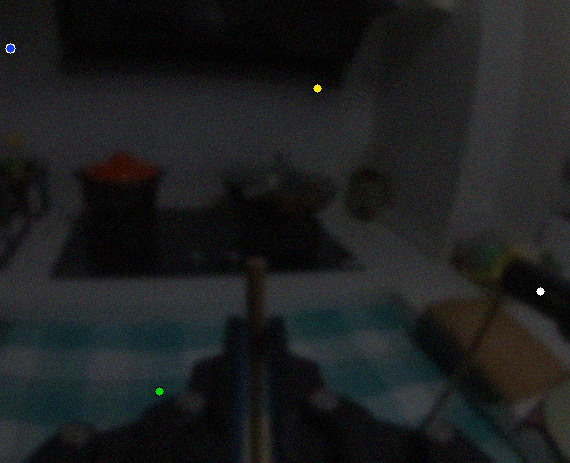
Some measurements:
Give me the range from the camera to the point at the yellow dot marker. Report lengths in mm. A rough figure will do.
1207
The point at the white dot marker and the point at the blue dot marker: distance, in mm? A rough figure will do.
1285
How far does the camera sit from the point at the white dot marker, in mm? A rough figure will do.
161
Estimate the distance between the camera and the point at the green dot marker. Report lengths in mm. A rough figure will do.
535
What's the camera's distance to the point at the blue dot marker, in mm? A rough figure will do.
790
